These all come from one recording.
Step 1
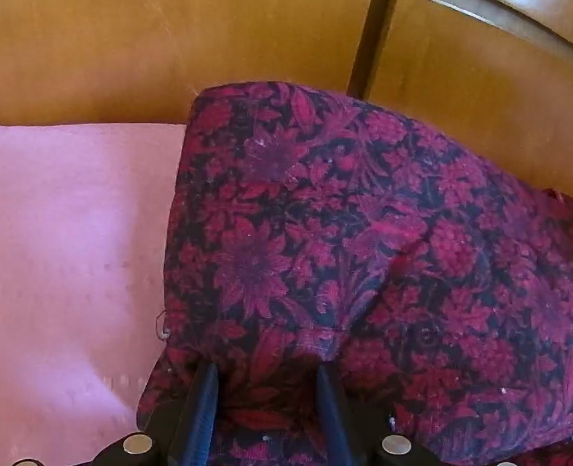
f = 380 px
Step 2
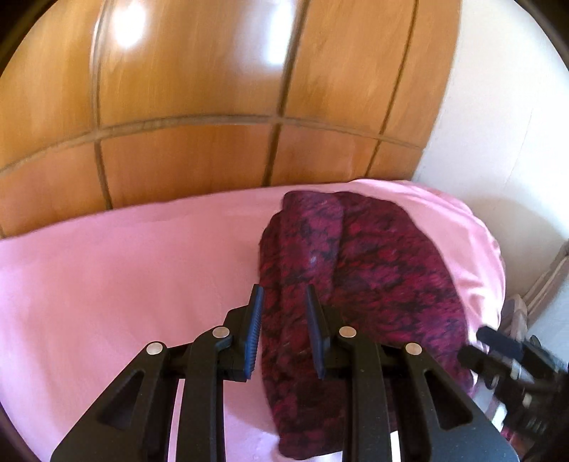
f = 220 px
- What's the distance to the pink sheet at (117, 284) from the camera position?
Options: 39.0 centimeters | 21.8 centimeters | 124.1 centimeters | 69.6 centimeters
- 21.8 centimeters
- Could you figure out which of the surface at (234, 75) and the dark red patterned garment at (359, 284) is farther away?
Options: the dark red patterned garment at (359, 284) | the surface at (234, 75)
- the surface at (234, 75)
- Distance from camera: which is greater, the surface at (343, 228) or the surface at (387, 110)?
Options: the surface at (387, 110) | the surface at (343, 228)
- the surface at (387, 110)
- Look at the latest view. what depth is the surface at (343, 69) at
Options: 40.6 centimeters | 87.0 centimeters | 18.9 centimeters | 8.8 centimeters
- 40.6 centimeters
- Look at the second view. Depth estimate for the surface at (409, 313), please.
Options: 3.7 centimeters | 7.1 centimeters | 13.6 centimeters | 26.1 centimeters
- 13.6 centimeters
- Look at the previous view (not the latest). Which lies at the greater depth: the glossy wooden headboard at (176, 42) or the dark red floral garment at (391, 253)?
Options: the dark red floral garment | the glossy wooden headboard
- the glossy wooden headboard
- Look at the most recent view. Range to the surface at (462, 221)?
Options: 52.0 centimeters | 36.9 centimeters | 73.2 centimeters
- 52.0 centimeters
